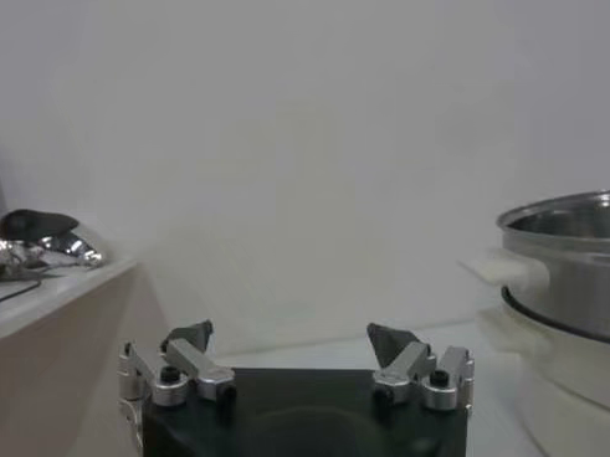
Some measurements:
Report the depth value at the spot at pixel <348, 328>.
about 0.724 meters
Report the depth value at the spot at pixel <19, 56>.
about 0.690 meters
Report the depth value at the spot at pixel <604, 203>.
about 0.465 meters
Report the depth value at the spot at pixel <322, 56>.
about 0.674 meters
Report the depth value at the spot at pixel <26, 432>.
about 0.789 meters
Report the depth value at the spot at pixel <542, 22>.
about 0.656 meters
